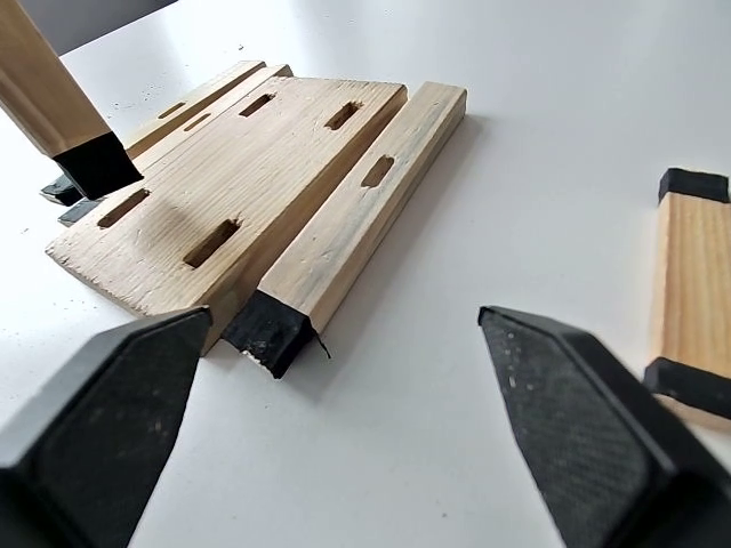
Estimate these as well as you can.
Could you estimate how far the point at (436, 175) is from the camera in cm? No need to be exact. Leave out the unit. 22
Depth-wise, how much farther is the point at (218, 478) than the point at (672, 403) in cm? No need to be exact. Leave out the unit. 2
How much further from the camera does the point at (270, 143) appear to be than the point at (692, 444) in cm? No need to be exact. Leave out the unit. 19
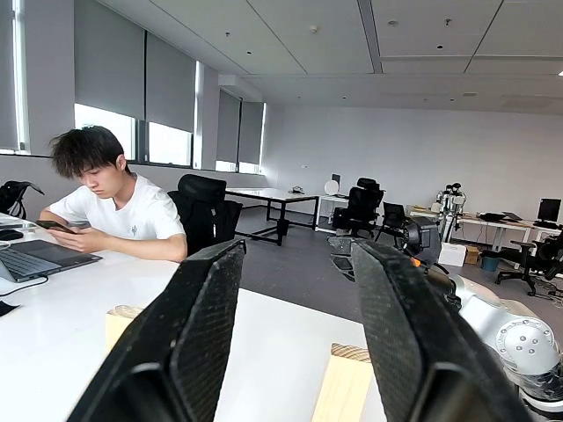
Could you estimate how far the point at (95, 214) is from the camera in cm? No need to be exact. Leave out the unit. 107
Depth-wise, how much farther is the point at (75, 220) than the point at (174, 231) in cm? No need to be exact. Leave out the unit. 15
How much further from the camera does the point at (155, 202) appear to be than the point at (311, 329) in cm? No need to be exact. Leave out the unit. 38
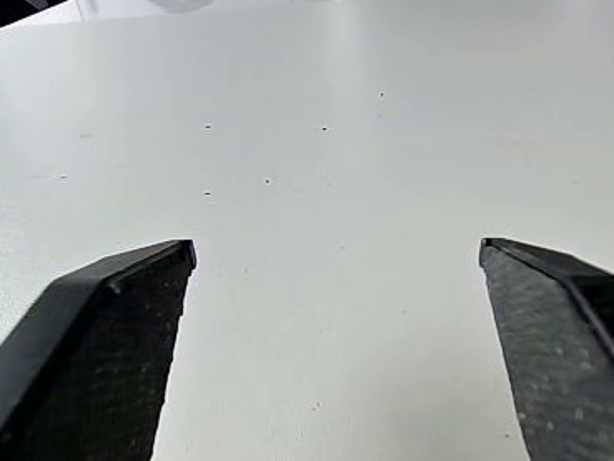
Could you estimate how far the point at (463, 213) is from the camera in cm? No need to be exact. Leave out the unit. 17
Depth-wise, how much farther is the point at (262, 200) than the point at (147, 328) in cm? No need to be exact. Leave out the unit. 11
